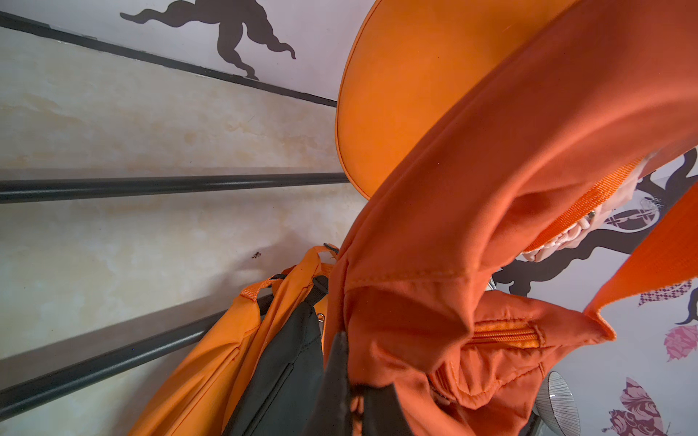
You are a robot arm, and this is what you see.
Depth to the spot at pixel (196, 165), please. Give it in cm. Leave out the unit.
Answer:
33.1
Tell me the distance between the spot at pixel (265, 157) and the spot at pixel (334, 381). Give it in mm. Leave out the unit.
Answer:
383
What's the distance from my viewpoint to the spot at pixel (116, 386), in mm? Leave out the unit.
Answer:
217
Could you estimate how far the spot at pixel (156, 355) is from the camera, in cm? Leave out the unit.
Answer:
22.0
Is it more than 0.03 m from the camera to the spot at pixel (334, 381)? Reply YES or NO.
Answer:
YES
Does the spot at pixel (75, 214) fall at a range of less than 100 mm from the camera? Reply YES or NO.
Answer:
NO
